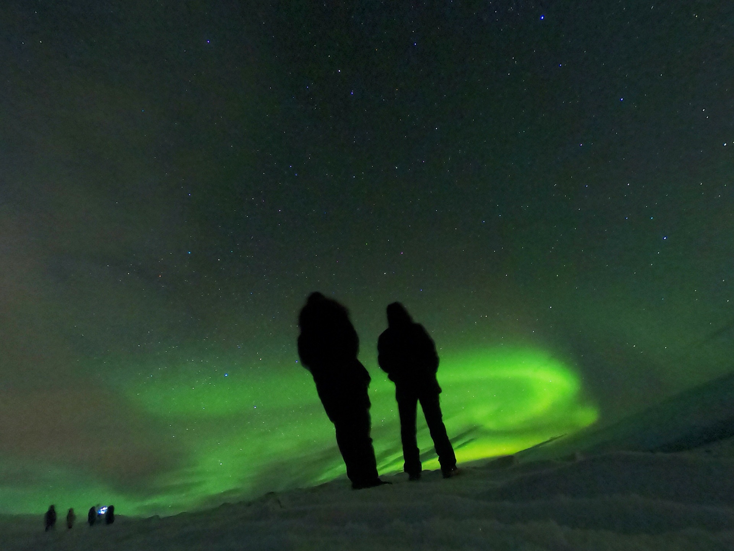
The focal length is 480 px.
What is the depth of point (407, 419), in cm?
424.4
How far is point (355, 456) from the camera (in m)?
4.068
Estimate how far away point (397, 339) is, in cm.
429.4
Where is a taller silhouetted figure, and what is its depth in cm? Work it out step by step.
Position in the image: (339, 382)
Opposite edges: (314, 292), (368, 486)
Span in pixels = √((368 − 314)² + (486 − 292)²) = 201 px
Actual span ≈ 175.0 cm
Depth = focal length × actual span / span in pixels = 480 × 175.0 / 201 = 417.9 cm
